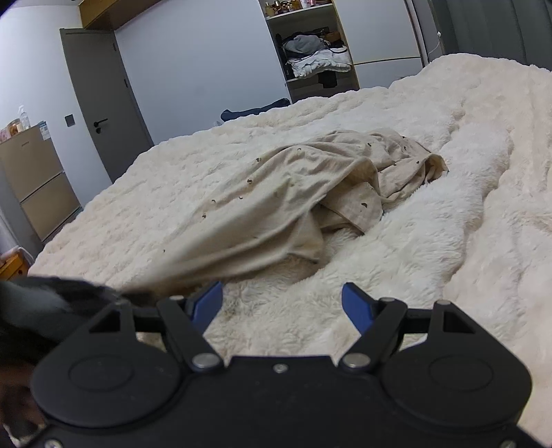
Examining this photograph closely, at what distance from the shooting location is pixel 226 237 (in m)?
0.277

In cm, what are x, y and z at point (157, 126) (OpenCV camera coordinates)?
(-141.7, -121.0, 249.0)

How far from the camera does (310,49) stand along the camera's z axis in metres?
1.875

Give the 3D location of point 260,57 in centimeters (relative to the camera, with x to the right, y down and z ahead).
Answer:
(-20.2, -160.6, 193.8)

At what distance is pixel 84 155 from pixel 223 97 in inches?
57.52

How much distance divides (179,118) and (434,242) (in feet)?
9.227

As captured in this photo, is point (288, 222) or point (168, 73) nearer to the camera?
point (288, 222)

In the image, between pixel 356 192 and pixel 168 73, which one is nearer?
pixel 356 192

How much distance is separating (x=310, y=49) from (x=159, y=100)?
65.35 inches

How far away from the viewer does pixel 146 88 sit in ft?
7.297

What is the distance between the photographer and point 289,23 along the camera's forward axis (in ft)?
5.954

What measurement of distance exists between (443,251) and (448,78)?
3.102 feet

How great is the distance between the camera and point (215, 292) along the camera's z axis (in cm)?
12.3

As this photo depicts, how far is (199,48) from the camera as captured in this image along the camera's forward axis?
6.321 ft

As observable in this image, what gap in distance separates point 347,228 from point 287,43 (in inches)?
92.46

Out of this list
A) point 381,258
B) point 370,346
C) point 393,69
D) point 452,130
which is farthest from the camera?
point 393,69

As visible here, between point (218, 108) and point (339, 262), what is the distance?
8.194 ft

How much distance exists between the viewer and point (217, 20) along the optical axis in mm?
1732

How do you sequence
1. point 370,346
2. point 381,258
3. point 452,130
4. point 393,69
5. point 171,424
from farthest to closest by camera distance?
point 393,69
point 452,130
point 381,258
point 370,346
point 171,424

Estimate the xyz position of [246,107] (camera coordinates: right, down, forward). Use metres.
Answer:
(-0.348, -1.216, 2.257)

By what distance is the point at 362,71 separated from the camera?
1.797 m

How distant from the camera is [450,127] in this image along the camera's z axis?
1.569ft

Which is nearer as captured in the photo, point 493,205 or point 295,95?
point 493,205
